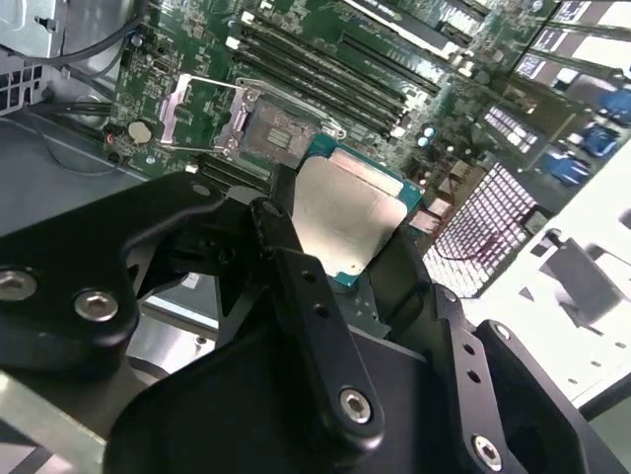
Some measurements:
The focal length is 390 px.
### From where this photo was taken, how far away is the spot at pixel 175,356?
Approximately 43.4 cm.

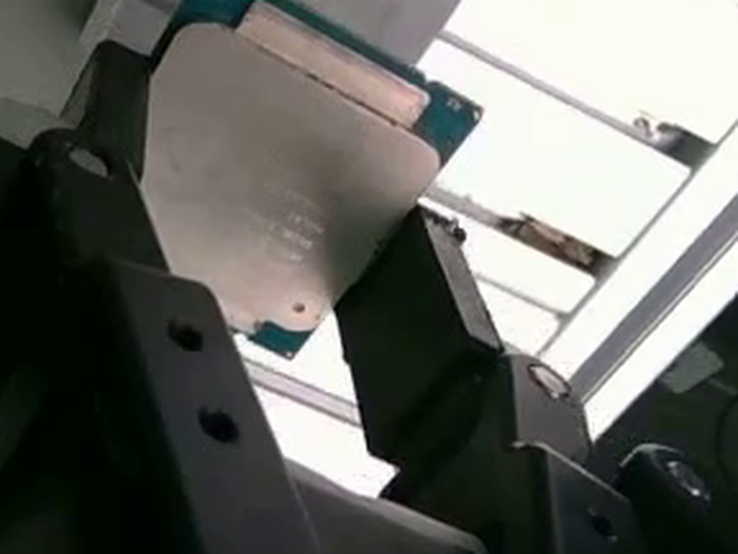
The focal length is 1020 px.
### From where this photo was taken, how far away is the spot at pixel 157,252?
Approximately 10.0 cm.

